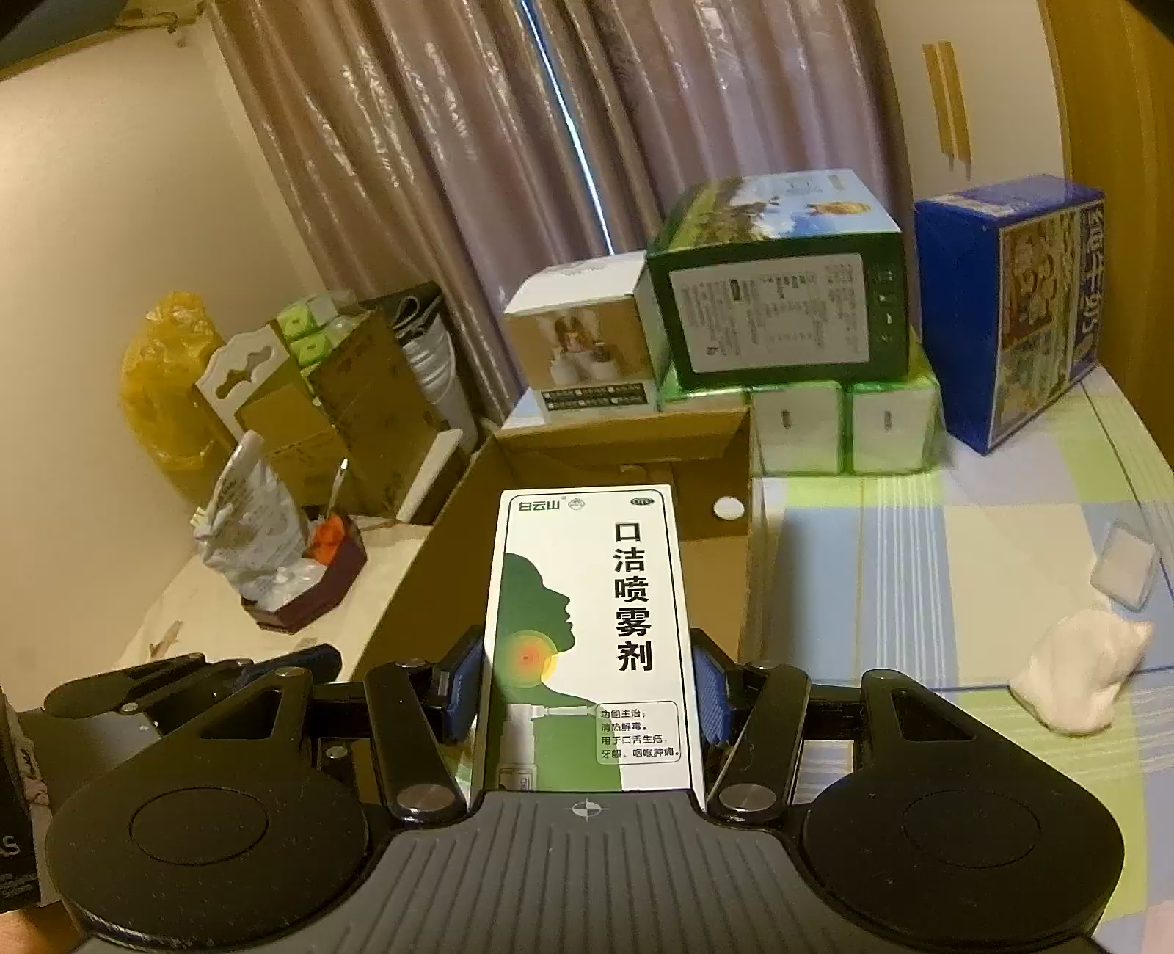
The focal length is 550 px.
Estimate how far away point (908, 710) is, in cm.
7.5
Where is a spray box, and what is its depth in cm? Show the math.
Position in the image: (587, 630)
Edges: (485, 634), (690, 641)
Span in the image = √((690 − 485)² + (641 − 634)²) = 205 px
True span ≈ 5.0 cm
Distance = focal length × true span / span in the image = 550 × 5.0 / 205 = 13.4 cm
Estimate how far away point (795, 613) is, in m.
0.389
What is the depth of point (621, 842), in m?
0.052
